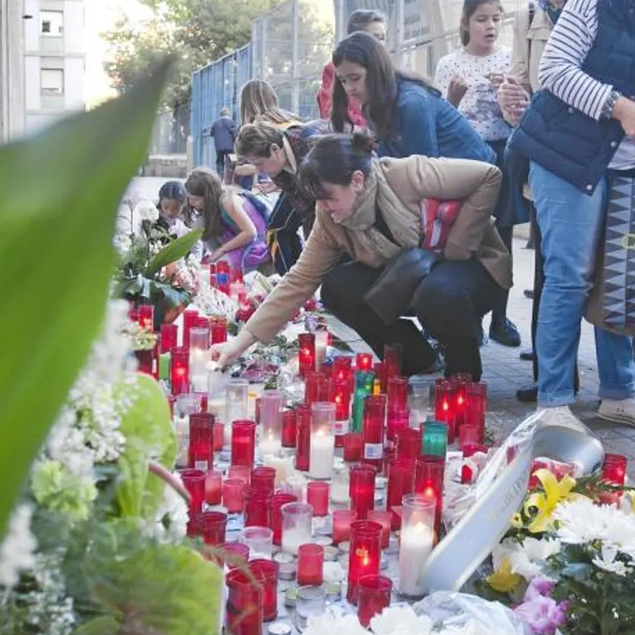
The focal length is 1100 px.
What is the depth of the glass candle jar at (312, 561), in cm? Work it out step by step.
Endpoints: (311, 542), (309, 586)
Real size: about 11.3 cm
Size in pixels = sqrt((311 - 309)^2 + (586 - 542)^2) = 44 px
Distance from the camera = focal length * real size / size in pixels = 1100 * 11.3 / 44 = 282.5 cm
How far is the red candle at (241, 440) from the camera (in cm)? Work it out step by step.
Endpoints: (243, 419), (242, 467)
Real size: about 15.8 cm
Size in pixels = sqrt((243 - 242)^2 + (467 - 419)^2) = 48 px
Distance from the camera = focal length * real size / size in pixels = 1100 * 15.8 / 48 = 362.1 cm
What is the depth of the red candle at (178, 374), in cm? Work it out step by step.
Endpoints: (179, 346), (180, 395)
Real size: about 20.1 cm
Size in pixels = sqrt((180 - 179)^2 + (395 - 346)^2) = 49 px
Distance from the camera = focal length * real size / size in pixels = 1100 * 20.1 / 49 = 451.2 cm
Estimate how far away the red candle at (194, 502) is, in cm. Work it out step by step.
Endpoints: (191, 468), (200, 535)
Real size: about 18.4 cm
Size in pixels = sqrt((200 - 191)^2 + (535 - 468)^2) = 68 px
Distance from the camera = focal length * real size / size in pixels = 1100 * 18.4 / 68 = 297.6 cm
